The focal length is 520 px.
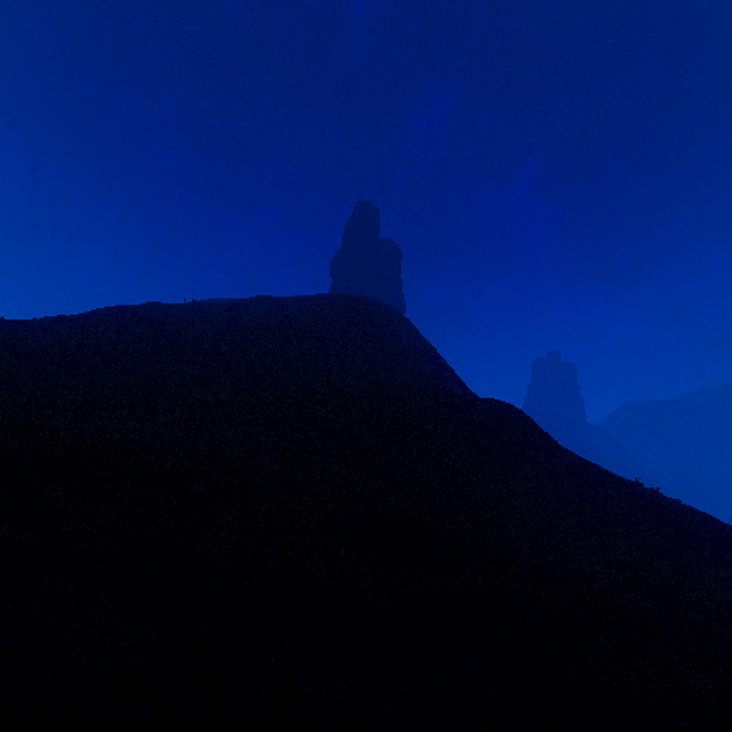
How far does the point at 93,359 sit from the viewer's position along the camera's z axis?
91.4 ft

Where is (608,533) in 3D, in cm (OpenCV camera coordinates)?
(1092, 756, 2464)

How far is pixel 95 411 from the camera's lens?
889 inches

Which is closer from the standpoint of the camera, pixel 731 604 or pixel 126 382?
pixel 731 604

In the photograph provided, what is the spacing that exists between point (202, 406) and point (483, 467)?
44.7ft

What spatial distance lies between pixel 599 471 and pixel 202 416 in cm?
2134

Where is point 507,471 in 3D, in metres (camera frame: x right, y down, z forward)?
(6.85, 5.13, 26.10)

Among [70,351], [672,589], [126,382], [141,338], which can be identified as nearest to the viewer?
[672,589]

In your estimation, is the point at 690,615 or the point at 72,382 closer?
the point at 690,615

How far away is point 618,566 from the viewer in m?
20.2

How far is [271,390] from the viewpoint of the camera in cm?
2731

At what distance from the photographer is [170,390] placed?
26704 mm

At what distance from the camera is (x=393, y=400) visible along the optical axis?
26.0 meters

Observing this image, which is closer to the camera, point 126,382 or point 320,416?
point 320,416

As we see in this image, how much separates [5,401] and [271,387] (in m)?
12.0

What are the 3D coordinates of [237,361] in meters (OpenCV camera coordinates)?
(-7.73, -0.29, 30.79)

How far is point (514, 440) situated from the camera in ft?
91.4

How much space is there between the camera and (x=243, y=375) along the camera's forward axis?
29.0 m

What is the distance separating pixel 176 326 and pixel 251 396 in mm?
14843

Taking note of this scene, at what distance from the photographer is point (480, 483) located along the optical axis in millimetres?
23660

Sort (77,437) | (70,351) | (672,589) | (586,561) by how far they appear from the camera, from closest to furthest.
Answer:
(77,437)
(672,589)
(586,561)
(70,351)

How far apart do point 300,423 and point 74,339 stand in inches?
732

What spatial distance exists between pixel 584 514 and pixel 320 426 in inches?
532
